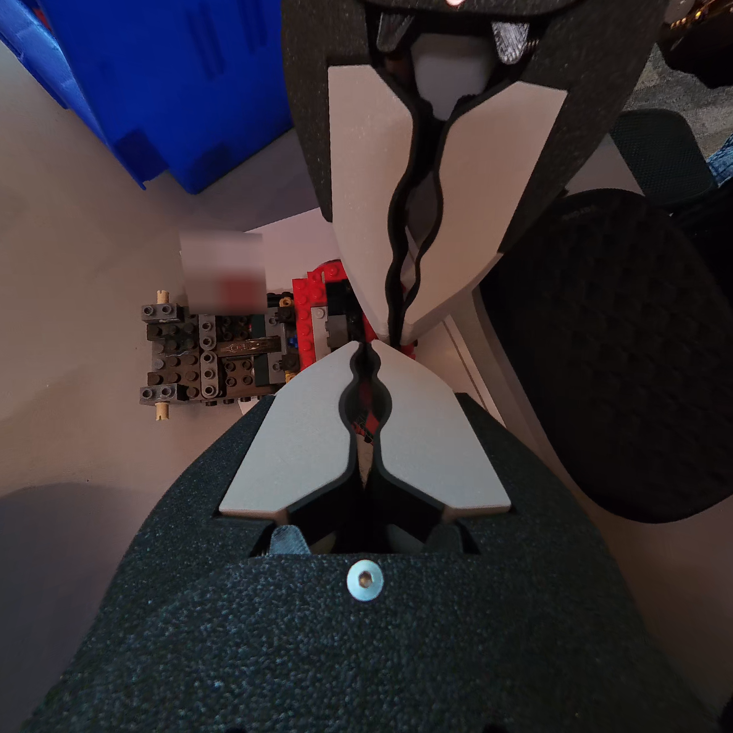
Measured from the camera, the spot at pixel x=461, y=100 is 0.091 meters away.
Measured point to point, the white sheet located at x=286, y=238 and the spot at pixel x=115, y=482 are 0.156 meters apart.
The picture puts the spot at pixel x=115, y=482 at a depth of 0.151 meters.
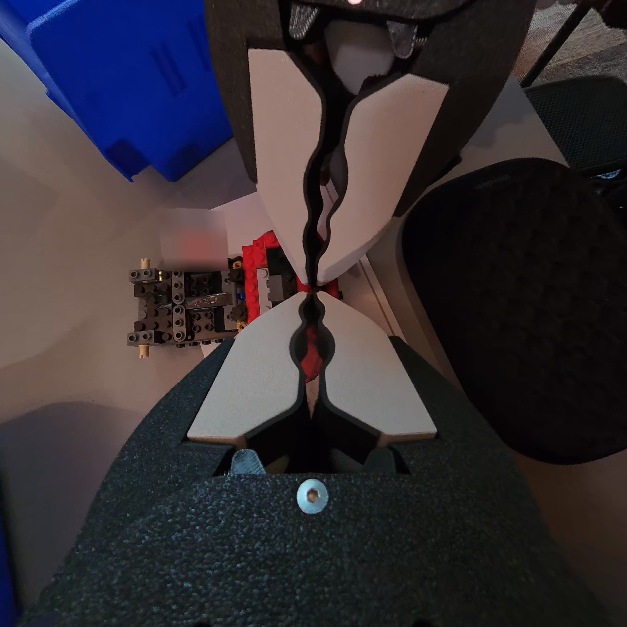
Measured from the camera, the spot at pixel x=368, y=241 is 0.113 meters away.
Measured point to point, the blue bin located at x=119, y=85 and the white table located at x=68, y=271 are 0.132 meters apart.
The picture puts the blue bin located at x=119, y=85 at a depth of 0.127 meters.
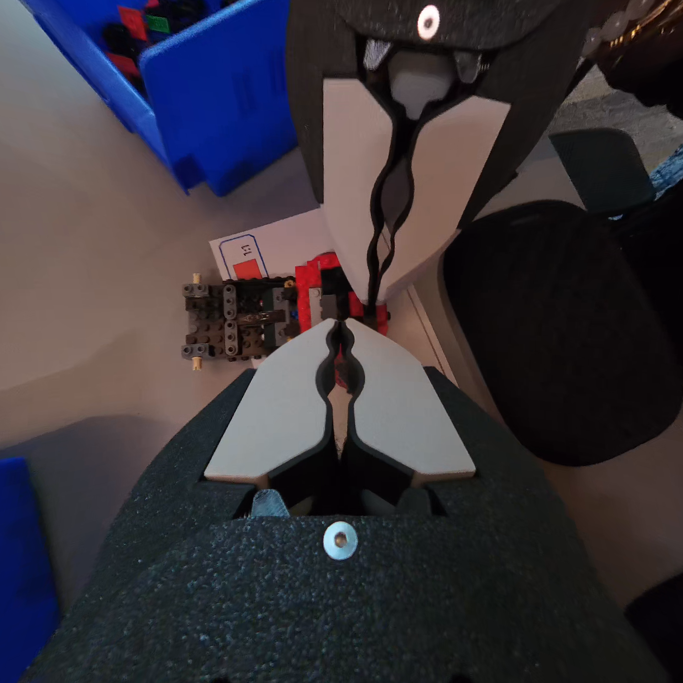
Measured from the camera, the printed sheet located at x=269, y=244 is 0.210 meters away.
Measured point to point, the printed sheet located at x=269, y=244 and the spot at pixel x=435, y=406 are 0.176 meters apart.
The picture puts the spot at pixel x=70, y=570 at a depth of 0.169 meters.
